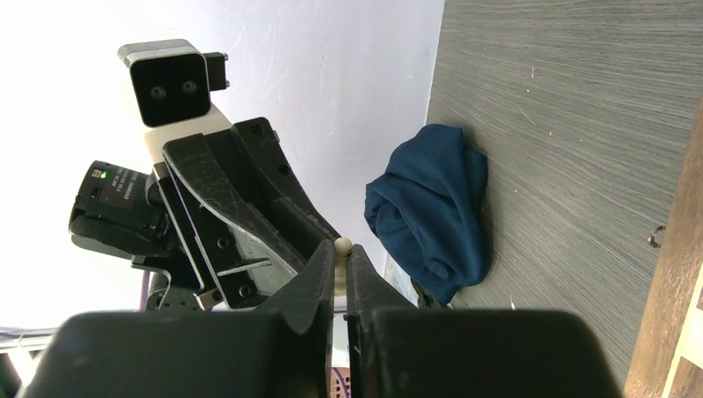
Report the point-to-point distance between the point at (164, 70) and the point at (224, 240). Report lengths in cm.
roughly 10.0 cm
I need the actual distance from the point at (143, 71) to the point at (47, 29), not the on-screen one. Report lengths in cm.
roughly 50.2 cm
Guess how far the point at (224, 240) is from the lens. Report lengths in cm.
roughly 20.0 cm
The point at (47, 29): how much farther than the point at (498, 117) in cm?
roughly 11.5 cm
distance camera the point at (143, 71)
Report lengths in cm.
roughly 19.3 cm
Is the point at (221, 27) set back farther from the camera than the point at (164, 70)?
yes
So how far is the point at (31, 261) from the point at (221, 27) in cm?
roughly 59.6 cm
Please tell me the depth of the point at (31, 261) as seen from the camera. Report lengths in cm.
roughly 70.2 cm
